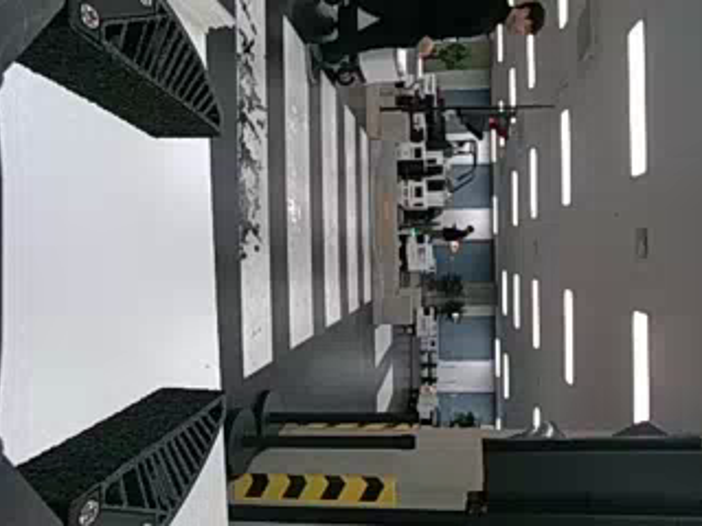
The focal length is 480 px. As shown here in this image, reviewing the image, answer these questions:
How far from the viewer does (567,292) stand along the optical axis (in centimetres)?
622.3

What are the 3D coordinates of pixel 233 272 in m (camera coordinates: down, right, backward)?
(0.049, -0.577, -2.448)

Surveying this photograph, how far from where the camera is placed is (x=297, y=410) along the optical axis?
340.1cm

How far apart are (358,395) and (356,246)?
5.710 ft

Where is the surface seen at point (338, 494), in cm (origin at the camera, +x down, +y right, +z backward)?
(110.5, -5.4, -228.6)

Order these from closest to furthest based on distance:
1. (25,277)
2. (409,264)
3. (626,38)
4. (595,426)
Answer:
(25,277), (626,38), (595,426), (409,264)

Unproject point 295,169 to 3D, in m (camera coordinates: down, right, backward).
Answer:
(-0.661, -0.388, -3.434)

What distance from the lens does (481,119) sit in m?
6.293

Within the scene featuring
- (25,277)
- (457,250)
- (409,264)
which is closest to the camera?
(25,277)

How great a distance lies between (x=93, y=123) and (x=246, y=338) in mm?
2225

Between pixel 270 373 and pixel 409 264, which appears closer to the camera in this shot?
pixel 270 373

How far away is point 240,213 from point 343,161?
258.5cm

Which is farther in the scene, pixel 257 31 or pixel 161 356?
pixel 257 31

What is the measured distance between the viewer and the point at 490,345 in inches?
444.40

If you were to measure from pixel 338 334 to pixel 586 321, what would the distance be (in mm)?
2965

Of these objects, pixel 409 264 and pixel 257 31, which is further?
pixel 409 264

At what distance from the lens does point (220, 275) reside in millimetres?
2310

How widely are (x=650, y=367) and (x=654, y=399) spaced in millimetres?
258

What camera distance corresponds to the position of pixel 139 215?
1.691ft

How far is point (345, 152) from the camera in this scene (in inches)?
198.09

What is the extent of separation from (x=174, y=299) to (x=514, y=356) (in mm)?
10410

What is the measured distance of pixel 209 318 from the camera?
2.143ft

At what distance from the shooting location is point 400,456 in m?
2.583
